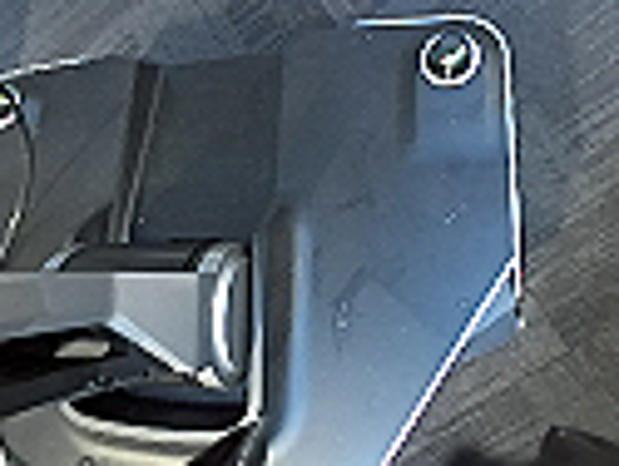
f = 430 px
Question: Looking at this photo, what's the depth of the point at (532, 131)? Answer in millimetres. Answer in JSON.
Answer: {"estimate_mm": 642}

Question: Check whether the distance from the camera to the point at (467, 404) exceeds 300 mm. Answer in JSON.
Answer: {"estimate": true}

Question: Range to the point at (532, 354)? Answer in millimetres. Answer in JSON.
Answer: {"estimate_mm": 619}

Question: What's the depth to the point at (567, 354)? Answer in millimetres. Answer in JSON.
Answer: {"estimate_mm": 607}

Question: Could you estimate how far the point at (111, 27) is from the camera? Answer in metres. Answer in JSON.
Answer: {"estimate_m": 0.868}

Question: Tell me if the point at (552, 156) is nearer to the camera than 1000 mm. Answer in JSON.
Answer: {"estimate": true}

